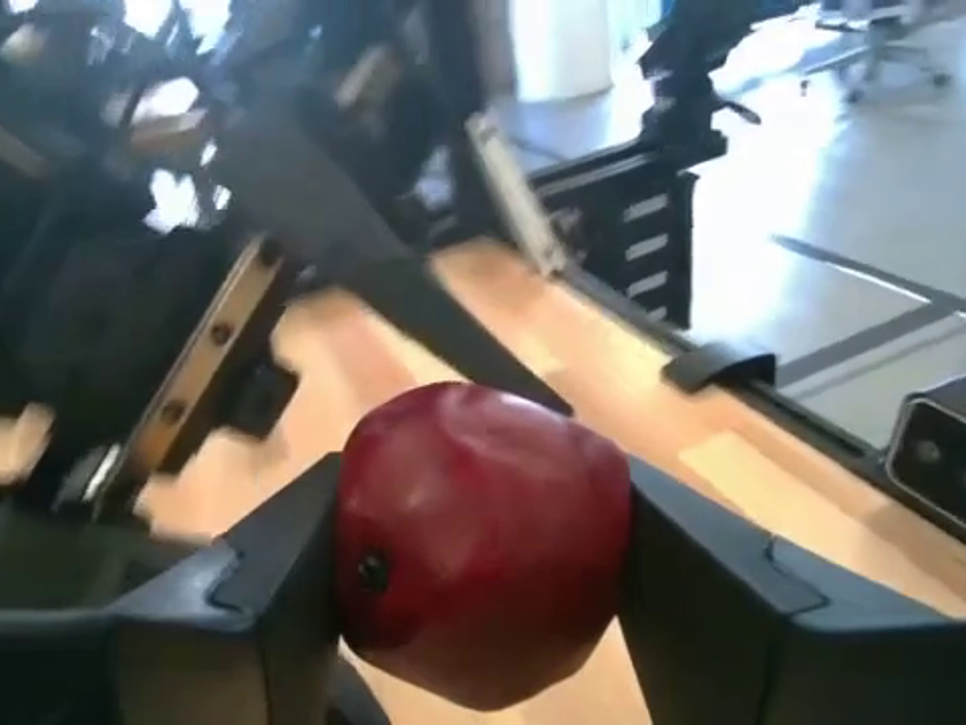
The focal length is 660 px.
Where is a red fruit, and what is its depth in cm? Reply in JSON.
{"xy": [486, 490], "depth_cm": 7.5}
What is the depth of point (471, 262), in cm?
55.2
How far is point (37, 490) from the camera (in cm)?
13.9
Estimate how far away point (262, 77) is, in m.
0.13
